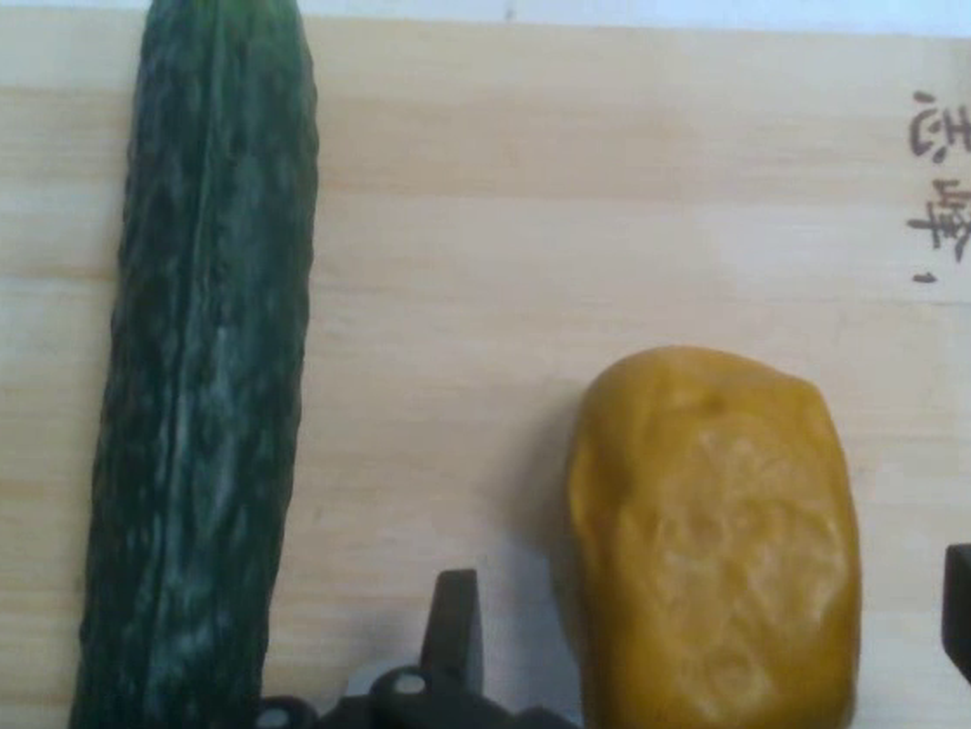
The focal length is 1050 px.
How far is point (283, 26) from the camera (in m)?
0.230
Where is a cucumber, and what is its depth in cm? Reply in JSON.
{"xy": [208, 321], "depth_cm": 21.3}
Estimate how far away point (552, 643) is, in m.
0.239
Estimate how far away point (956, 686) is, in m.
0.239
